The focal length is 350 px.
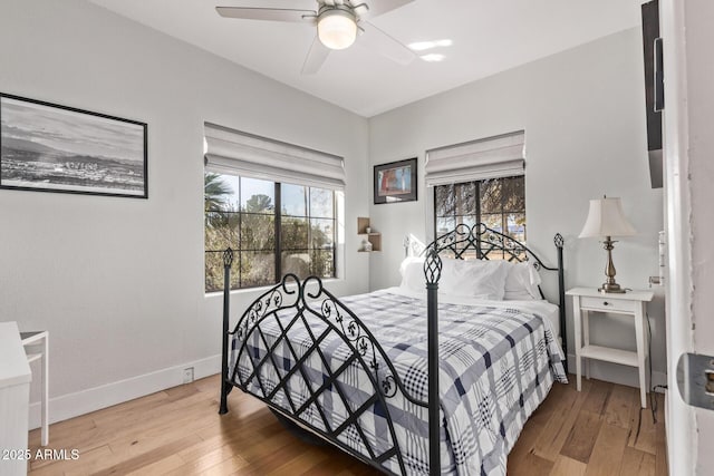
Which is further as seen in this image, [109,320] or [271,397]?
[109,320]

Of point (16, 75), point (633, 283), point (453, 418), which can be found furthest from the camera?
point (633, 283)

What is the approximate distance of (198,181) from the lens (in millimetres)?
2973

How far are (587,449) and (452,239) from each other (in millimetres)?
2254

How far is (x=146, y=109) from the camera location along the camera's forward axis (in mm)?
2688

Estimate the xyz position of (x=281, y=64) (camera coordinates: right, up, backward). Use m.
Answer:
(-0.71, 1.63, -3.26)

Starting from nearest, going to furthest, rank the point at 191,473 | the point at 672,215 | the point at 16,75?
the point at 672,215 → the point at 191,473 → the point at 16,75

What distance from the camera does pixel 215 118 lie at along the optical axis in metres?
3.10

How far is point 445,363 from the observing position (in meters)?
1.51

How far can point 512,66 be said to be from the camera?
10.8ft

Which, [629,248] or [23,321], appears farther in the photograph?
[629,248]

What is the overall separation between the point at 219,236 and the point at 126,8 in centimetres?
183

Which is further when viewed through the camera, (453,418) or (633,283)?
(633,283)

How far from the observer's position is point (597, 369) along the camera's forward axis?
9.24ft

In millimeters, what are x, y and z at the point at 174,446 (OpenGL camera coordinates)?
(-1021, -1168, -1948)

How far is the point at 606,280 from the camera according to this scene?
2793 millimetres

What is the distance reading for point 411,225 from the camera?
13.4 feet

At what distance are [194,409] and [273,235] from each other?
1.77 metres

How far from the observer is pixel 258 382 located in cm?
212

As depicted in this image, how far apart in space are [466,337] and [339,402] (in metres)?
0.73

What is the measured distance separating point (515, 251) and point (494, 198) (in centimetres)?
57

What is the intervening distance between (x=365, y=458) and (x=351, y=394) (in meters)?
0.27

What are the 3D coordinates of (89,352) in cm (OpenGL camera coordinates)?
(-184, -79, -240)
